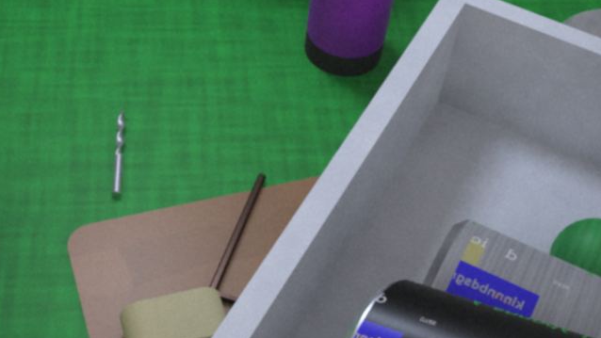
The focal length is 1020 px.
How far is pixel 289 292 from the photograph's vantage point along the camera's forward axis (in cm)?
41.6

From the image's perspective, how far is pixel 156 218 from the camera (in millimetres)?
509

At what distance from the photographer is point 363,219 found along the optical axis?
0.511 metres

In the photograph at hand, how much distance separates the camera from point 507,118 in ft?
1.853

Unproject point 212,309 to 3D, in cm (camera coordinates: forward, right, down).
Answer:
(45.4, -3.9, 6.3)

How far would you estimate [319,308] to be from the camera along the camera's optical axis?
0.480 meters

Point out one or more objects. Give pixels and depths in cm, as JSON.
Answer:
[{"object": "hex key", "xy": [235, 240], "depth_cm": 50.0}, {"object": "charger", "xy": [170, 329], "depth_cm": 44.5}]

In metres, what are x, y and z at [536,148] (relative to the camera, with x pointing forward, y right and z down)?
(0.563, 0.130, -0.011)

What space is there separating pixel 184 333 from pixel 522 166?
0.215 m

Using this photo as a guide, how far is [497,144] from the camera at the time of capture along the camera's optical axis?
0.562 metres

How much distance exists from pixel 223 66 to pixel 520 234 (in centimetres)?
19.4

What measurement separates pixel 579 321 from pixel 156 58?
294 millimetres

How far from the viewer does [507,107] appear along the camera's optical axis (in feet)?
1.837

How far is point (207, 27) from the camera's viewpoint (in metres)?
0.608
